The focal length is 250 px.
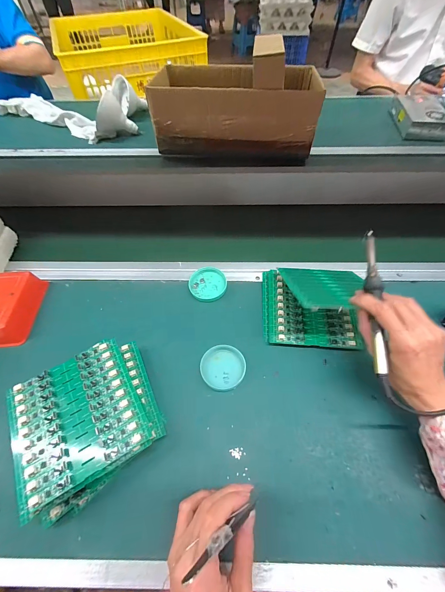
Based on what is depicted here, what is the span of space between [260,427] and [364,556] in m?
0.15

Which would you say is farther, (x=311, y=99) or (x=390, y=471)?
(x=311, y=99)

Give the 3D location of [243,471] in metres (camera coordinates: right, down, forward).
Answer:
(0.025, 0.211, 0.305)

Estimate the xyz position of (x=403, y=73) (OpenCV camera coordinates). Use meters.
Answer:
(0.740, -0.909, 1.037)

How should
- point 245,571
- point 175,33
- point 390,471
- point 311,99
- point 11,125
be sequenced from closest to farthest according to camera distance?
point 245,571 < point 390,471 < point 311,99 < point 11,125 < point 175,33

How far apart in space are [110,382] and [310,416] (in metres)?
0.26

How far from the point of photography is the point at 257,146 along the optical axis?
0.68 m

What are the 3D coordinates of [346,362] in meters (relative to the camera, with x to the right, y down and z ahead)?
(0.182, 0.097, 0.374)

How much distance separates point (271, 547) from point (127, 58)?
1.58 m

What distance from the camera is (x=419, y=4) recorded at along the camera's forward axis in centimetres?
89.4

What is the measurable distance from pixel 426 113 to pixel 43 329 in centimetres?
110.2

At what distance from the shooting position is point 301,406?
13.60 inches

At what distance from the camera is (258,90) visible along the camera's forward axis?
58.2cm

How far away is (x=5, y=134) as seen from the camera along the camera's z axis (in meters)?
0.86

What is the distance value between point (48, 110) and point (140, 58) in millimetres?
503

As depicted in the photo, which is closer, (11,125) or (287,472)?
(287,472)

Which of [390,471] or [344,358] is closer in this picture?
[390,471]

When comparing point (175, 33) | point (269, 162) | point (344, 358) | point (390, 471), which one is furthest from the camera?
point (175, 33)

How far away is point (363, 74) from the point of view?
1092 millimetres

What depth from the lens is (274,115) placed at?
61.0cm

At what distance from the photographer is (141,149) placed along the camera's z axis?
2.682ft

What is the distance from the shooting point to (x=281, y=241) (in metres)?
0.76

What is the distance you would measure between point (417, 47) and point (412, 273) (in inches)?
43.82
